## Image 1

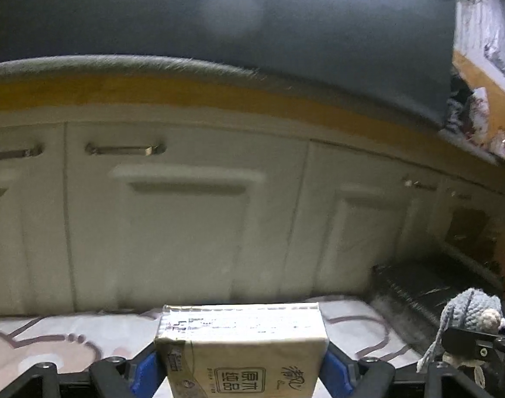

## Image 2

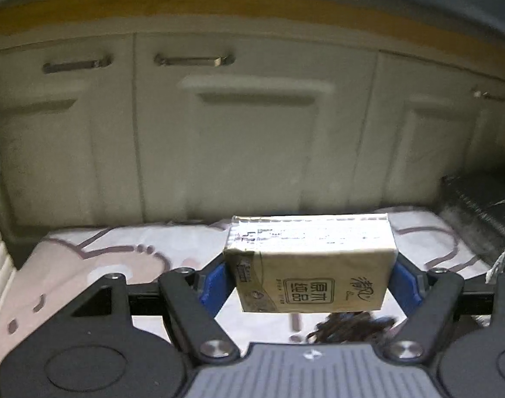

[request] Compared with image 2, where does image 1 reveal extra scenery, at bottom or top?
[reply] Top
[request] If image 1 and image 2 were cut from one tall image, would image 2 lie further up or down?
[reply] Down
